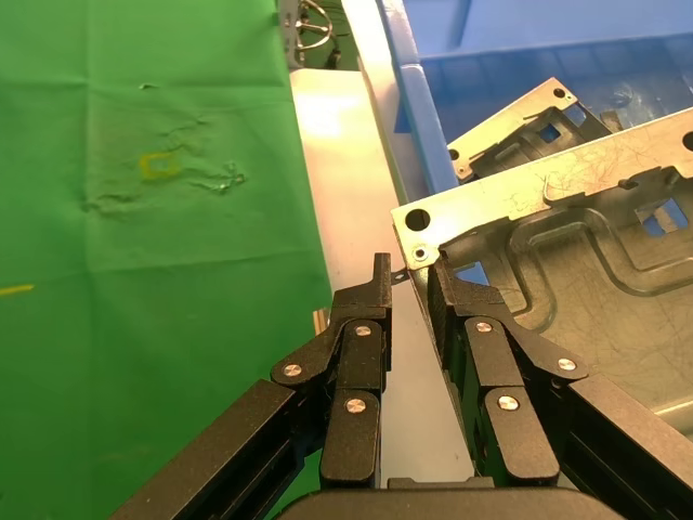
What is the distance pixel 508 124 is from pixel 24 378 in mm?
488

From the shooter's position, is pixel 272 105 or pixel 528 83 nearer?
pixel 528 83

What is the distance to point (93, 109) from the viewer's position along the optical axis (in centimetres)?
61.7

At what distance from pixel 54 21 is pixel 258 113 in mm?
293

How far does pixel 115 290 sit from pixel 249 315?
0.14 metres

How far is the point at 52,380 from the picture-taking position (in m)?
0.47

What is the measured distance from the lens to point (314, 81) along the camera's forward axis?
31.15 inches

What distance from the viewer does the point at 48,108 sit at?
1.982 feet

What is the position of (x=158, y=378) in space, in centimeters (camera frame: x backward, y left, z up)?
(-49.2, 18.8, -12.0)

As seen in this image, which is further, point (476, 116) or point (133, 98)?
point (133, 98)

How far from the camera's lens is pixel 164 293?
0.53 m

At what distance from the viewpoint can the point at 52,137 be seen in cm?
58.9

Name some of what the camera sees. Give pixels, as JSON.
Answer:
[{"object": "plate", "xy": [618, 282]}]

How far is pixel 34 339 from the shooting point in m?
0.49

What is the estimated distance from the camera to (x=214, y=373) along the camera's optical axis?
504 millimetres

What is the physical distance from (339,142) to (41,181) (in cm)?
38.4

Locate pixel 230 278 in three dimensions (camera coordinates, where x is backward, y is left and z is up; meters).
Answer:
(-0.552, 0.131, -0.022)
